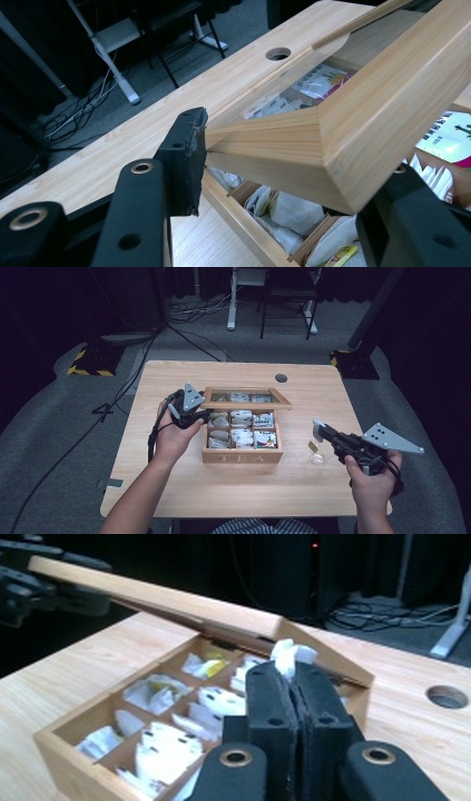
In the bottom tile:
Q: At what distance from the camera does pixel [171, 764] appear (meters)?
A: 0.318 meters or so.
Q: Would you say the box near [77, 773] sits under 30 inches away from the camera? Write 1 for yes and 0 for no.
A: 1
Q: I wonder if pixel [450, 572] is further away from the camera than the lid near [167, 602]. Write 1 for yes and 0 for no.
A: 1
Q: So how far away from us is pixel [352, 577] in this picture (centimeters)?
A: I'd say 226.1 centimeters.
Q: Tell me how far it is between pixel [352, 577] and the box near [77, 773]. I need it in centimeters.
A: It's about 219.3 centimeters.
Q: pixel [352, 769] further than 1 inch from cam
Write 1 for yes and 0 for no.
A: 1
